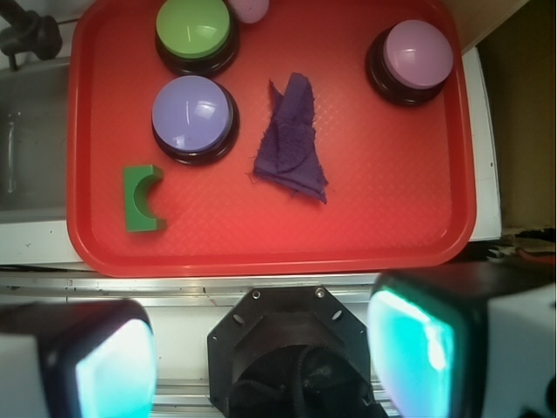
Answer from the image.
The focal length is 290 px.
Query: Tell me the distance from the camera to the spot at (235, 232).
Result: About 28.3 centimeters.
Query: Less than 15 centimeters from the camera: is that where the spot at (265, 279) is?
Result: No.
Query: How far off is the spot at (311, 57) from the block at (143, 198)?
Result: Around 22.1 centimeters.
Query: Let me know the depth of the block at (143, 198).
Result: 27.1 centimeters from the camera.
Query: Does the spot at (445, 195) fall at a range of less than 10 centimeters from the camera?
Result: No.
